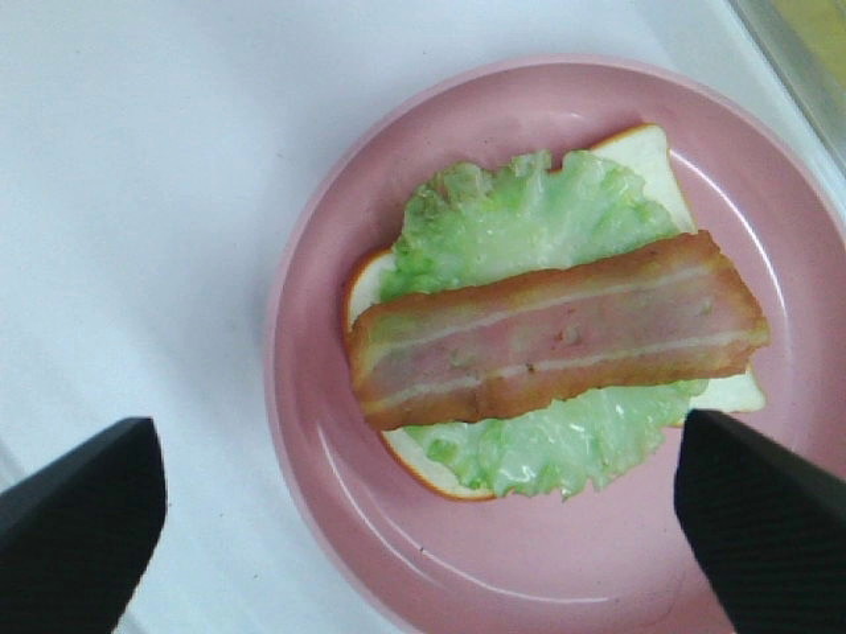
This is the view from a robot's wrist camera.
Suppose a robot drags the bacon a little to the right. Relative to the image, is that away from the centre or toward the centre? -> away from the centre
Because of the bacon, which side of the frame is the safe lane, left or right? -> left
